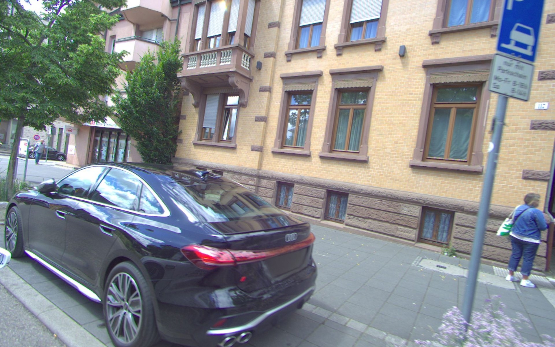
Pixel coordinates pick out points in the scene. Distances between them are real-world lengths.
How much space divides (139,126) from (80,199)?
36.0ft

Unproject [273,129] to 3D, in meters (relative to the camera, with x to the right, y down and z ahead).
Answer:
(-0.19, -1.82, 10.44)

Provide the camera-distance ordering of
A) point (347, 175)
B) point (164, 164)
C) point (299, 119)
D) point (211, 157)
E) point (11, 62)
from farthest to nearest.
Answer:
point (164, 164), point (211, 157), point (299, 119), point (347, 175), point (11, 62)

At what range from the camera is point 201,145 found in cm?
1245

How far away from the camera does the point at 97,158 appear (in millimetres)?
20080

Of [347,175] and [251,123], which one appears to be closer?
[347,175]

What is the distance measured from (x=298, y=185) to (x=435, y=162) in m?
4.10

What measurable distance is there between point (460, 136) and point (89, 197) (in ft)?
26.9

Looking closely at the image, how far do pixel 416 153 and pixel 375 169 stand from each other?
113 cm

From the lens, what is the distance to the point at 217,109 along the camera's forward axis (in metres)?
12.1

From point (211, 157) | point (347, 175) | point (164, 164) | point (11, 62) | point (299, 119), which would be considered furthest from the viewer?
point (164, 164)

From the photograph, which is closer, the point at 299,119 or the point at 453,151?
the point at 453,151

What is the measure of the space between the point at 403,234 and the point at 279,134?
16.9ft

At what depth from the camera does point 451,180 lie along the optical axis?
7166mm

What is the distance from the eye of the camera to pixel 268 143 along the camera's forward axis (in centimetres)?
1052

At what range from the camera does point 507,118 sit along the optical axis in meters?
2.37

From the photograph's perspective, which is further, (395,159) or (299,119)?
(299,119)

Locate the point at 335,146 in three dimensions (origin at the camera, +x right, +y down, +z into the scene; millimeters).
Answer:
(1862, -1090, 9363)

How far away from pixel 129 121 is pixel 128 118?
687 millimetres

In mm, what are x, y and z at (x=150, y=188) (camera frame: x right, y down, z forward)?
(-1151, 58, 2549)

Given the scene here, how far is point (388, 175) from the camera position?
26.4 feet

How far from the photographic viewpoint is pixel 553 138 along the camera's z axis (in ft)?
20.2

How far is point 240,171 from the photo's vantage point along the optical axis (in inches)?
430
